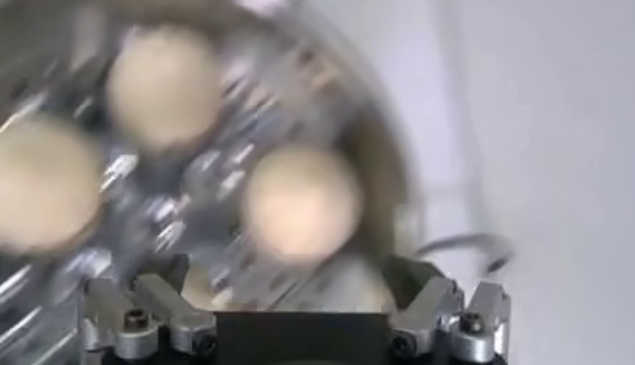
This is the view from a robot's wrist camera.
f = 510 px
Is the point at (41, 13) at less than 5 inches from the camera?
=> No.
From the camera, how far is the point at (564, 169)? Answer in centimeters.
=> ~63.9 centimeters.
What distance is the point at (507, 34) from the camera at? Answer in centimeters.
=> ~67.3 centimeters.
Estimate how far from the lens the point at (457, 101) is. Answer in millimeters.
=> ~622 millimeters.
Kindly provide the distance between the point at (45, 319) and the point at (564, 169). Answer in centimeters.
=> ~58.2 centimeters.
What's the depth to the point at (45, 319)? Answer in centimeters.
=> ~28.0 centimeters.
